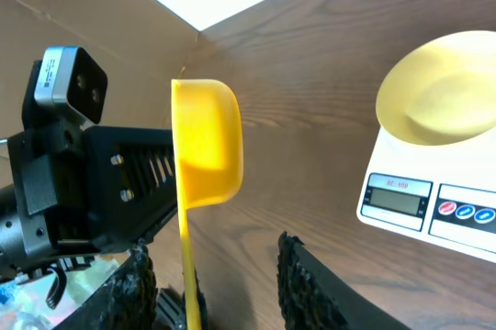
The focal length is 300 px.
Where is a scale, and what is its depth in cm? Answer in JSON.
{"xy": [431, 198], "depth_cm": 31.1}
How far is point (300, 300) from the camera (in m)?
0.065
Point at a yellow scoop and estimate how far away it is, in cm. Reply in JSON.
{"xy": [204, 105], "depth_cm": 13.0}
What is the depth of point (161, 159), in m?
0.174
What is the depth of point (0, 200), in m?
0.165
